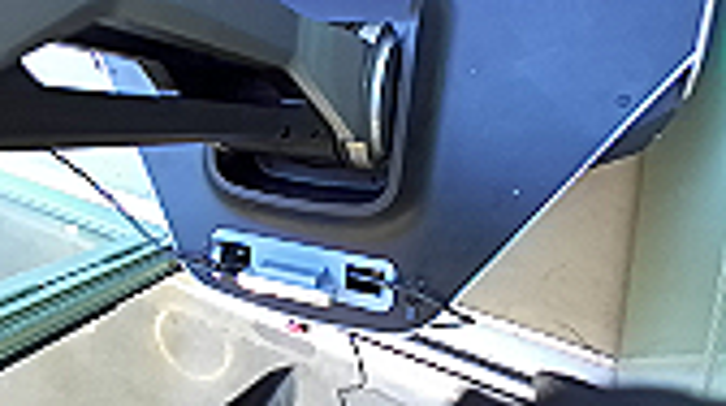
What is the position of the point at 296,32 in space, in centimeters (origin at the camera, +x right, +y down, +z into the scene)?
(-3.9, -10.1, 23.2)

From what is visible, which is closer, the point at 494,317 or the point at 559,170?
the point at 559,170

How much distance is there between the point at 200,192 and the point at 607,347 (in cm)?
68.9

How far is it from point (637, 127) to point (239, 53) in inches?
13.30

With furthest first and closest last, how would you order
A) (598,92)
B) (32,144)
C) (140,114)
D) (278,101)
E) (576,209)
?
(576,209) → (598,92) → (278,101) → (140,114) → (32,144)

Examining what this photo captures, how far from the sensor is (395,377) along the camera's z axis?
2.651 ft

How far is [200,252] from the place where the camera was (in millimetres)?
522

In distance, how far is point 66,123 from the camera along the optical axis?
0.438 ft

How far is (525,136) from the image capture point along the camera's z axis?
13.88 inches

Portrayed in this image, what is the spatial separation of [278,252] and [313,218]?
0.07m

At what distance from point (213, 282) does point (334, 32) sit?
371mm

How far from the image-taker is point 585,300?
650 mm

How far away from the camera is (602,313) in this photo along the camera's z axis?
644 mm

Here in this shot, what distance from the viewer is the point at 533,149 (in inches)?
13.84

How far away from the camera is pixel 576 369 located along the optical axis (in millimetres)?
678

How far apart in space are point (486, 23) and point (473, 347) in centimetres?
59.0

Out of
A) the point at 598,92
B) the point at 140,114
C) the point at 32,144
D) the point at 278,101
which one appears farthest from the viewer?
the point at 598,92

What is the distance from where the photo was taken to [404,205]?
0.39m

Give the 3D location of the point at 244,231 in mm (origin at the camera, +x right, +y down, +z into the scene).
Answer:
(-150, 36, 498)

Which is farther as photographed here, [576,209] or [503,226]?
[576,209]

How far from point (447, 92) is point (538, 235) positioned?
1.298ft

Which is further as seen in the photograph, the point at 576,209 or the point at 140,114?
the point at 576,209

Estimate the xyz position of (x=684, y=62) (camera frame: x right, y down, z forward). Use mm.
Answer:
(256, -112, 309)
